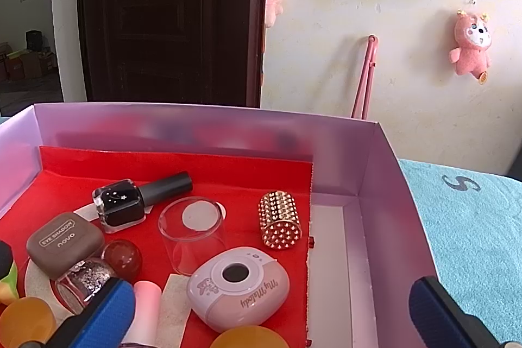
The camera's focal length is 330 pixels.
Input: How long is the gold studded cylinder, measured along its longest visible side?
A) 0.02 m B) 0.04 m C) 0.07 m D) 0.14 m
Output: B
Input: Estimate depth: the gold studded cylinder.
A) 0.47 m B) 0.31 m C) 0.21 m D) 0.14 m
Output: C
